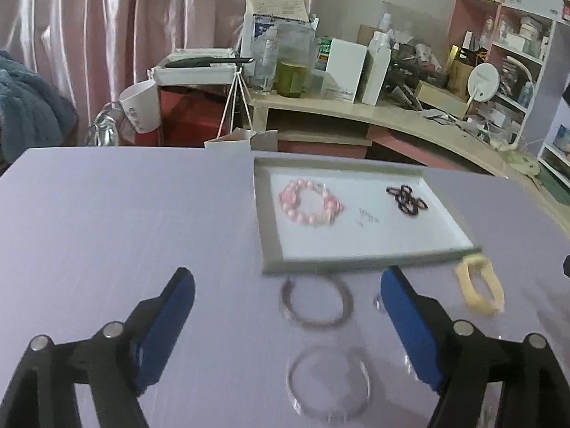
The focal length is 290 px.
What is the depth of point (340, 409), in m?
0.180
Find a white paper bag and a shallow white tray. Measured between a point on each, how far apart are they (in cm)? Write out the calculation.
White paper bag: pixel (242, 141), depth ≈ 67.7 cm
Shallow white tray: pixel (371, 235), depth ≈ 35.3 cm
Gap across the image ≈ 28.7 cm
Depth gap = 67.7 − 35.3 = 32.4 cm
Distance = √(gap across the image² + depth gap²) = √(28.7² + 32.4²) = 43.3 cm
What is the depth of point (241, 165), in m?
0.441
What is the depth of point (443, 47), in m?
1.075
